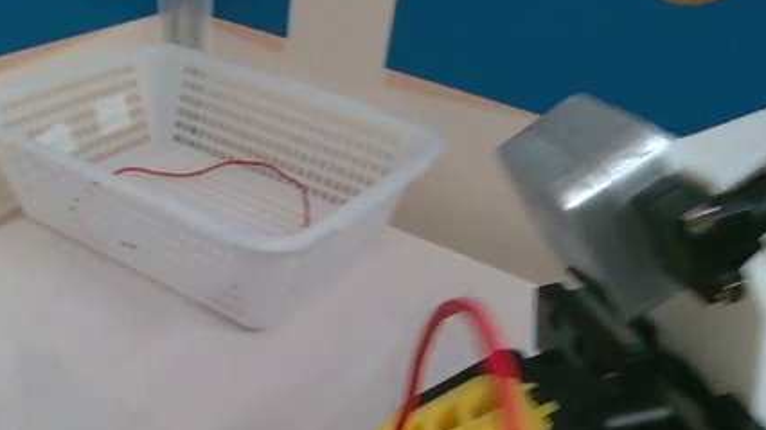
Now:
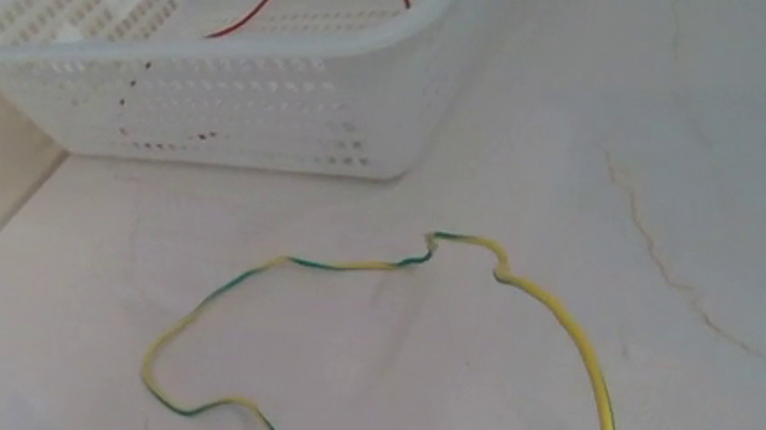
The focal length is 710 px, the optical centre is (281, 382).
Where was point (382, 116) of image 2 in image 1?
[257, 288]
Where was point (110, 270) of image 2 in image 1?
[28, 315]
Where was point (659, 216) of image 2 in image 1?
hidden
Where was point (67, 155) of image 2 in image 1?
[22, 214]
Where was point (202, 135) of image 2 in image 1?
[133, 248]
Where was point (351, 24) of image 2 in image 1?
[268, 210]
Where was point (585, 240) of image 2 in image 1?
[356, 414]
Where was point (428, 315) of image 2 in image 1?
[241, 427]
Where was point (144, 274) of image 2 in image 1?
[53, 327]
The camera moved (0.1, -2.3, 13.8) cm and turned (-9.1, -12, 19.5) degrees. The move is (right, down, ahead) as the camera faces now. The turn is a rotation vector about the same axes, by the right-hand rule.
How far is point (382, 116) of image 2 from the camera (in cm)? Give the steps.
Match in image 1: (257, 288)
Lens distortion: small
Without the rotation = (257, 288) rotated by (9.1, 12, -19.5) degrees = (355, 158)
Disparity in y = 158 - 116 = 42 px
Pixels from centre = 158 - 382 = -224 px
Depth = (focal length · move down - pixels from centre · move ahead) / disparity = (710 · (-2.3) - (-224) · 13.8) / 42 = (-1633 - (-3091.2)) / 42 = 1458.2 / 42 = 34.7 cm
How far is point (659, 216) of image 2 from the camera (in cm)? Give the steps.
Match in image 1: hidden, so can't triangulate
Depth by eye ≈ 32.2 cm
